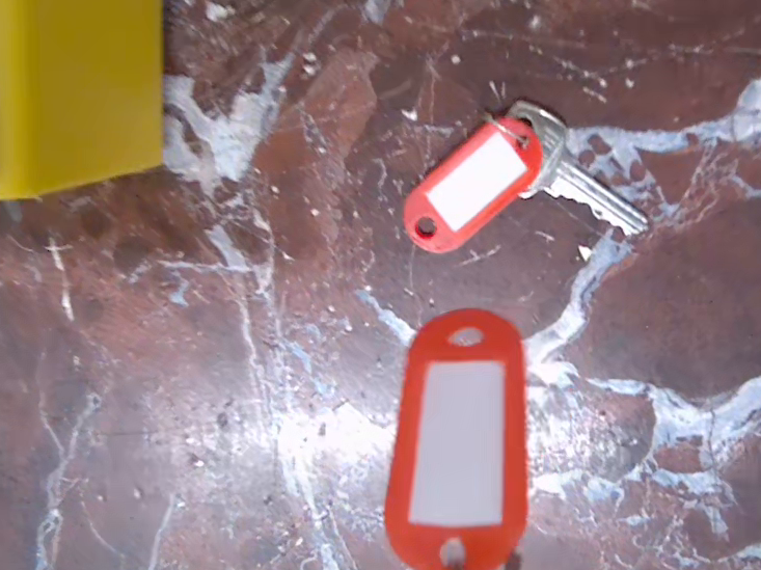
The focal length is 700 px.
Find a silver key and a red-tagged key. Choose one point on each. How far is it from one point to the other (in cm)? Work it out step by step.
Silver key: at (561, 177), depth ~ 21.6 cm
Red-tagged key: at (491, 167), depth ~ 21.4 cm
Gap across the image ~ 2.2 cm
Depth gap = 21.6 - 21.4 = 0.2 cm
Straight-line distance = sqrt(gap across the image**2 + depth gap**2) = sqrt(2.2**2 + 0.2**2) = 2.2 cm
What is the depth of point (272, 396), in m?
0.241
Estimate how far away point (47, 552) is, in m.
0.265
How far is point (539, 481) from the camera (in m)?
0.235
